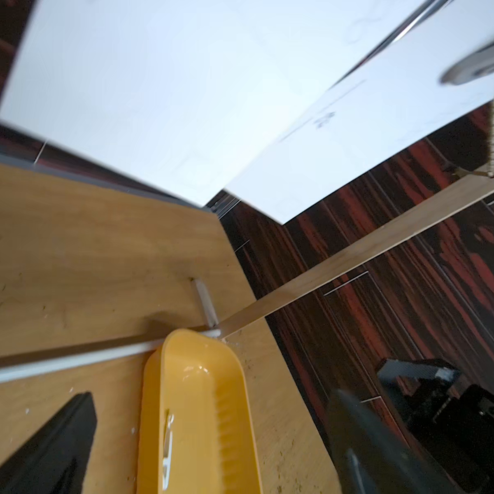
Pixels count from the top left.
Sideways distance, fingertips to the yellow tray at (x=195, y=400) in meters?
-> 0.017 metres left
remaining fingertip advance to the yellow tray at (x=195, y=400)?
[1] 0.463 metres
[2] 0.222 metres
-> [2]
